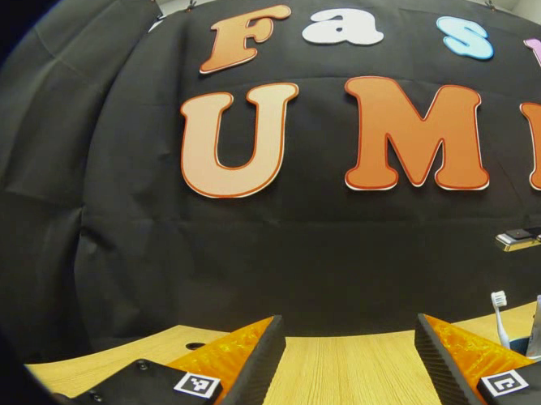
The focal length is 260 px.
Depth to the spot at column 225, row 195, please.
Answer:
I'd estimate 0.620 m.
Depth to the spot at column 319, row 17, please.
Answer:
I'd estimate 0.657 m.
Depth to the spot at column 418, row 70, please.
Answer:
I'd estimate 0.552 m.
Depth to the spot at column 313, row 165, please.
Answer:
I'd estimate 0.583 m.
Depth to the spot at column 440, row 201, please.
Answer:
I'd estimate 0.517 m.
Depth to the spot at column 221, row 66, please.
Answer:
I'd estimate 0.675 m.
